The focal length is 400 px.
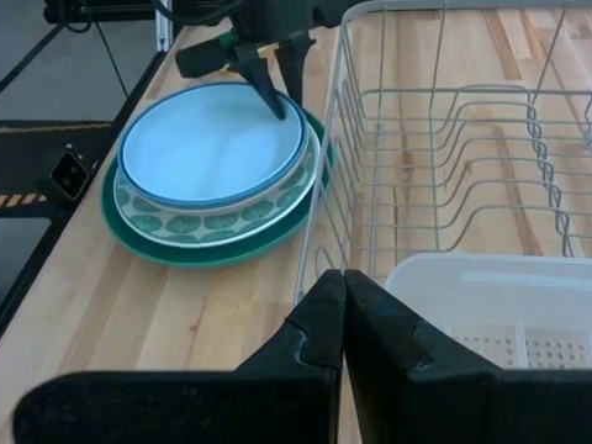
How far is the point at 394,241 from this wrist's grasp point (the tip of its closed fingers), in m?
0.296

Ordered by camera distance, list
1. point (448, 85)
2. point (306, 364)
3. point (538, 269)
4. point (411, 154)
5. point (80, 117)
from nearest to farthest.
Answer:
point (306, 364) → point (538, 269) → point (411, 154) → point (448, 85) → point (80, 117)

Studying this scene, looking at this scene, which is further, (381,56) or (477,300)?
(381,56)

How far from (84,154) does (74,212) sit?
85 mm

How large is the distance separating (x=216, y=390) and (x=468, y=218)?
405 millimetres

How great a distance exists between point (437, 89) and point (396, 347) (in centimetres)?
50.1

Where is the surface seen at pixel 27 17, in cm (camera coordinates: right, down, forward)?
(-197.6, -150.8, 304.6)

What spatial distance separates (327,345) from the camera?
0.066 meters

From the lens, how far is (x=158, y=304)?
384 mm

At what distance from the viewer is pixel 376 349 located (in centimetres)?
6.9

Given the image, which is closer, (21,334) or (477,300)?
(477,300)

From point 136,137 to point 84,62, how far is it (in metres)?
2.541

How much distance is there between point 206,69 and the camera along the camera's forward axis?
391mm

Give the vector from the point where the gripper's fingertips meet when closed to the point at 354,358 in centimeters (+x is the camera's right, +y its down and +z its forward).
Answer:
(-0.4, 1.1, -2.2)

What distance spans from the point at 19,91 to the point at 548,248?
2842 millimetres

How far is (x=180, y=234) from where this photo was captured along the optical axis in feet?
1.233

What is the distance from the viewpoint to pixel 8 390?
1.150 feet

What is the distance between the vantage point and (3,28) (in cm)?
298.3

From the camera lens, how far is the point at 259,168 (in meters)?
0.403

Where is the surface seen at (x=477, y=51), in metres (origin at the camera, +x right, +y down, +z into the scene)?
(0.267, -0.250, 0.570)

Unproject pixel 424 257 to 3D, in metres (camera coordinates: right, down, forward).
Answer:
(0.069, 0.019, 0.210)

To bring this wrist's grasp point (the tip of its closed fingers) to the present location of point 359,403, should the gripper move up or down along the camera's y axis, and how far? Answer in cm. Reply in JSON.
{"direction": "down", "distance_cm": 2.1}

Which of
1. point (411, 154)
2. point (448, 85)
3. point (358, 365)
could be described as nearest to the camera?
point (358, 365)

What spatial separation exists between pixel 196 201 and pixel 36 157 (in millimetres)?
1999

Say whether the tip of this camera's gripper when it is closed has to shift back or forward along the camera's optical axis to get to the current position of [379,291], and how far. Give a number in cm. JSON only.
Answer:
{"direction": "back", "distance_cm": 1.9}

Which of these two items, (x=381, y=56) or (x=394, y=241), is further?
(x=381, y=56)

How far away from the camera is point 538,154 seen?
17.10 inches
